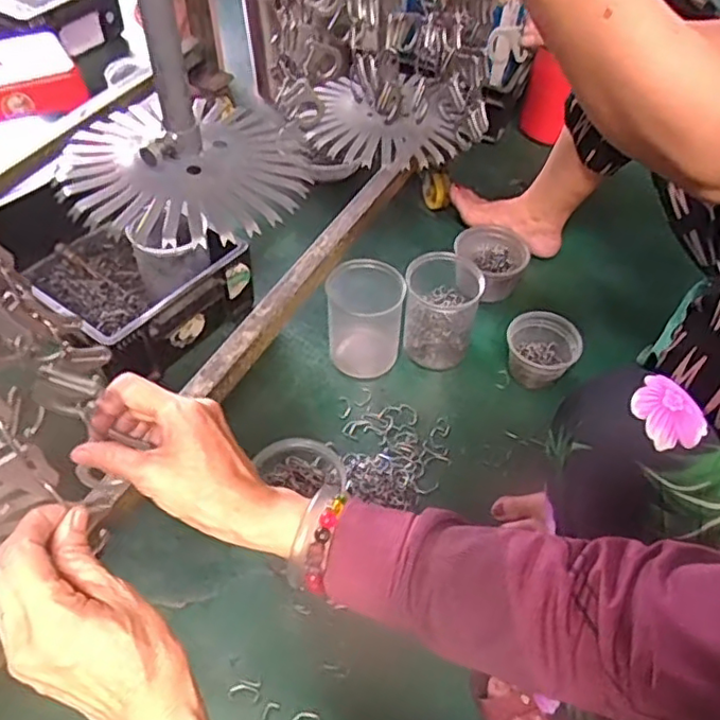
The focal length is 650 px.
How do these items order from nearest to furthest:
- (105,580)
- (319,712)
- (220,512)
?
1. (105,580)
2. (220,512)
3. (319,712)

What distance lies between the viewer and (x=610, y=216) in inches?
39.61

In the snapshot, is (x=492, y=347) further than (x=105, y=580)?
Yes

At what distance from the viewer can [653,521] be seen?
1.402 feet

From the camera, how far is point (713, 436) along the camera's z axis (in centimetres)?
45.0

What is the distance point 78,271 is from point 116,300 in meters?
0.111

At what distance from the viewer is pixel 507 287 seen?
1006 mm

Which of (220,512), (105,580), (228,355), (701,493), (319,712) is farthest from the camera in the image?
(228,355)

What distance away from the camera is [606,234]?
1021 mm

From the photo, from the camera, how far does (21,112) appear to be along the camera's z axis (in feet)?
3.769

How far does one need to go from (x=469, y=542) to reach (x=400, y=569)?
0.139 ft

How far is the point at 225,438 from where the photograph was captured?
1.286ft

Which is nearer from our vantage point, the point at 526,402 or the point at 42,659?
the point at 42,659

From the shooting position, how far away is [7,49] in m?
1.139

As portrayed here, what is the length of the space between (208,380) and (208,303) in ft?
0.781

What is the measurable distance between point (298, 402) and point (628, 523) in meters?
0.551

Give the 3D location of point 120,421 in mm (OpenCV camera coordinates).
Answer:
(-149, 39, 414)

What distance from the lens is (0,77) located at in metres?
1.148

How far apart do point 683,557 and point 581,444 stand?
0.142 metres

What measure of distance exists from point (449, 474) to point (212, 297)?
0.406 m

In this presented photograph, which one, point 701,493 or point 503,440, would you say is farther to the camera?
point 503,440

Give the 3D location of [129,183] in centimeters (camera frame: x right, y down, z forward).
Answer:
(-18.3, -14.0, 54.0)

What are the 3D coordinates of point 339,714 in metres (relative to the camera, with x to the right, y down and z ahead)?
(-0.020, 0.359, 0.644)
